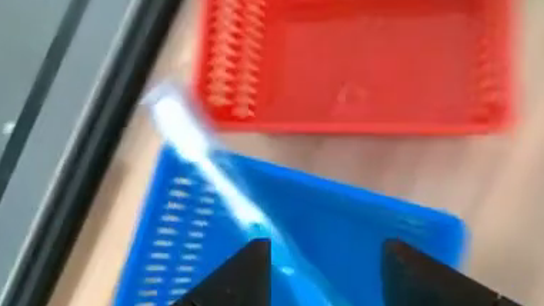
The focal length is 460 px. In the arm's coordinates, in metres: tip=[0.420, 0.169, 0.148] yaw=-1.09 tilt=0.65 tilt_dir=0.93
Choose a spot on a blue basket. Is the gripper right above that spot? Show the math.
Blue basket: pixel (169, 265)
Spot straight below the gripper: (394, 278)
Error right in the picture ≈ -0.121 m
Error up in the picture ≈ 0.008 m
Picture right, in the arm's axes = (cos(yaw), sin(yaw)) = (cos(-1.09), sin(-1.09)) = (0.462, -0.887)
Picture up, in the arm's axes = (-sin(yaw), cos(yaw)) = (0.887, 0.462)
Move = error right × picture right + error up × picture up = -0.121 × (0.462, -0.887) + 0.008 × (0.887, 0.462) = (-0.049, 0.111) m
New position = tip + move = (0.420, 0.169) + (-0.049, 0.111) = (0.371, 0.280) m
Distance to move = √((-0.049)² + 0.111²) = 0.121 m
Lined up (within 0.02 m)? 0.121 ≥ 0.02, so no
